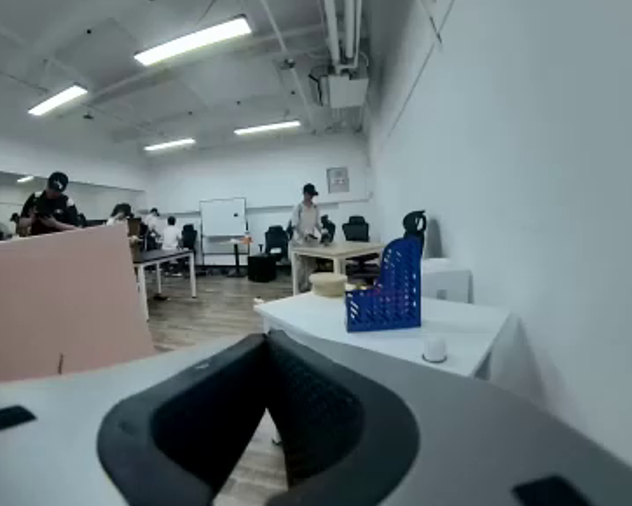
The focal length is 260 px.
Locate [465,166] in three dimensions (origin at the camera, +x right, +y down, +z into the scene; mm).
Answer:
(836, -440, 1342)

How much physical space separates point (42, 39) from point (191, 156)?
4259mm

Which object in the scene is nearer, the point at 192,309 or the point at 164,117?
the point at 192,309

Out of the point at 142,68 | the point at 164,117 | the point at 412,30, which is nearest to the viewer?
the point at 412,30

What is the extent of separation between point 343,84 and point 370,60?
0.613 m

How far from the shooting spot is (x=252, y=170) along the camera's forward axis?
5852 mm

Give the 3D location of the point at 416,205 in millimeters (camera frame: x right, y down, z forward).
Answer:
(963, -431, 2463)

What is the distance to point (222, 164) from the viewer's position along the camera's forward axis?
19.088ft

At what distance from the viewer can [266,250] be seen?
6.087m

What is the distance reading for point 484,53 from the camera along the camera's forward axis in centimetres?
86.1

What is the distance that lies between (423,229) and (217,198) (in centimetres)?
524.9

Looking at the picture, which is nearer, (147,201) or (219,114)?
(219,114)

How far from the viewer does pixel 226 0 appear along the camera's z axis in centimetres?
198.5

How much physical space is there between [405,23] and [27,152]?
6384 millimetres

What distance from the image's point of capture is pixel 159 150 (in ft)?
18.063

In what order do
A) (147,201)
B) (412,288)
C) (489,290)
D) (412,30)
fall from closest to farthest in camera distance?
1. (412,288)
2. (489,290)
3. (412,30)
4. (147,201)

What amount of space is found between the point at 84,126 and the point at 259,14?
474.0 cm

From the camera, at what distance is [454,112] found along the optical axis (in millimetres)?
1313

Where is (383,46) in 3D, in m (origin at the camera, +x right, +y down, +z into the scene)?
(0.891, -2.335, 2.495)

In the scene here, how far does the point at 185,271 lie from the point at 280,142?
12.550 feet

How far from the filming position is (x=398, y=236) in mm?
3445

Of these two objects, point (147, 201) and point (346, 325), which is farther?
point (147, 201)

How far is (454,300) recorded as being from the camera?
4.775ft
